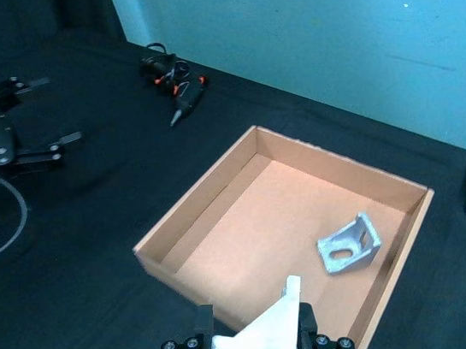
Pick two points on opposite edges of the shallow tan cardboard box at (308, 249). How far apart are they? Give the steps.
Actual size ≈ 20.1 cm
Edge pixels: (177, 201), (395, 282)
Size in the image = √((395 − 177)² + (282 − 201)²) = 233 px
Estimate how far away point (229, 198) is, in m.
0.375
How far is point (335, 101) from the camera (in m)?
0.767
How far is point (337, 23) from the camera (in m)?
0.650
